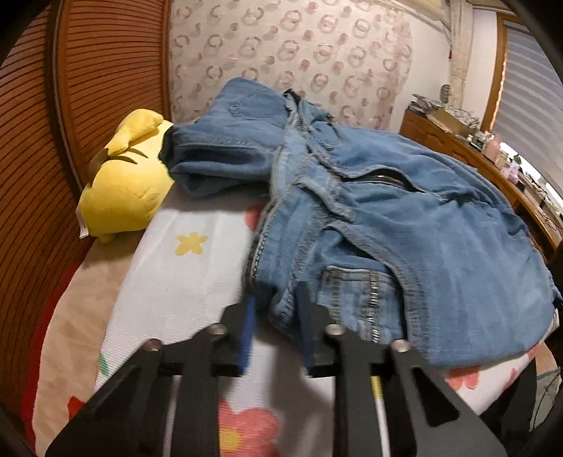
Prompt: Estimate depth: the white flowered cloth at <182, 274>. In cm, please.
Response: 14.0 cm

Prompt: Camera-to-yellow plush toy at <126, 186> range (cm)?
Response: 34.3 cm

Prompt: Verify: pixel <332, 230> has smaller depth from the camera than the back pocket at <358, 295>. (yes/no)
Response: No

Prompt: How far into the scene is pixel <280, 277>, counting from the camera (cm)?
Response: 11.8 cm

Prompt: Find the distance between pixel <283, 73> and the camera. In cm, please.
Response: 158.2 cm

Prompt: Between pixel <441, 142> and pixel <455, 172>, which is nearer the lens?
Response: Pixel <455, 172>

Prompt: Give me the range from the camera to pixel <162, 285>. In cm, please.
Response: 13.2 cm

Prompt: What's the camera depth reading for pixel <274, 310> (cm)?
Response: 10.7 cm

